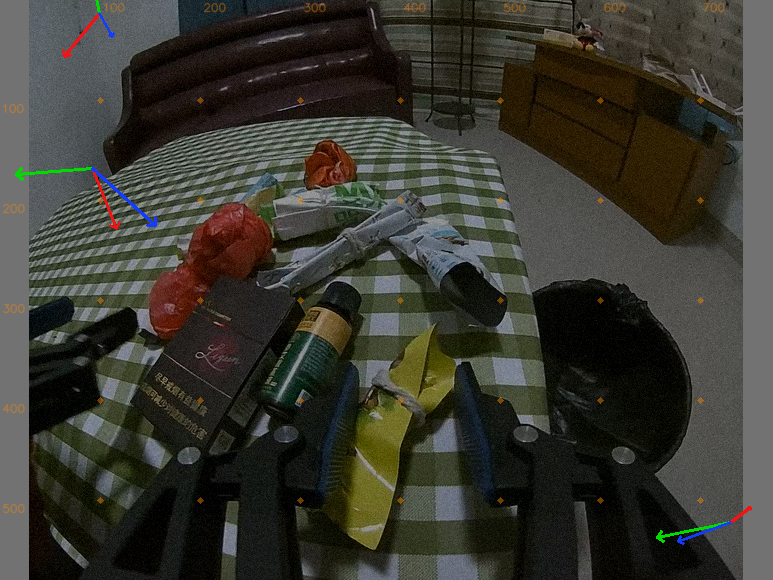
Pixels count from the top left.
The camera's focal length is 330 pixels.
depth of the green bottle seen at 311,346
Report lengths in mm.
About 118 mm.
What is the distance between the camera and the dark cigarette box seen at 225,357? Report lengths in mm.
About 112 mm.
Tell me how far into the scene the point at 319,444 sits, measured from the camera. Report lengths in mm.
About 75 mm.
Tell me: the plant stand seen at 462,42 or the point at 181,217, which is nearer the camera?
The point at 181,217.
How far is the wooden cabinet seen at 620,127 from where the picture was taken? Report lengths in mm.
About 976 mm.
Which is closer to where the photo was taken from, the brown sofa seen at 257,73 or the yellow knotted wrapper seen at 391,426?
The yellow knotted wrapper.
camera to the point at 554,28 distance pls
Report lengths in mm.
About 1349 mm.
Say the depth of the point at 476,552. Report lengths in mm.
About 80 mm.
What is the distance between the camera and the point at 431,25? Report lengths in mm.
About 1485 mm.
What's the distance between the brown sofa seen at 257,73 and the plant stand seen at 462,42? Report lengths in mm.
About 1244 mm.
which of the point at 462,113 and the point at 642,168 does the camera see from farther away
The point at 462,113.
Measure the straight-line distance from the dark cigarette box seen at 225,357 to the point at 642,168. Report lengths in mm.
About 1463 mm.
